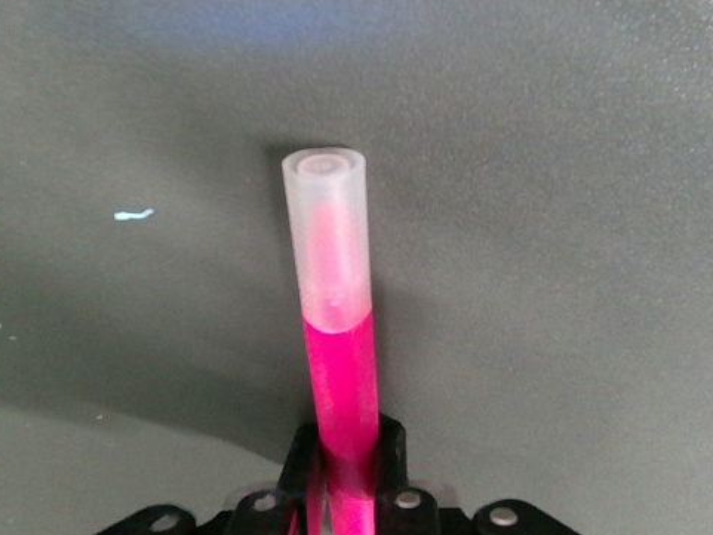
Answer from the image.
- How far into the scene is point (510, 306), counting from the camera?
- 0.132 m
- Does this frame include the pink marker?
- Yes
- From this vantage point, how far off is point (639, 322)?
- 0.133 m
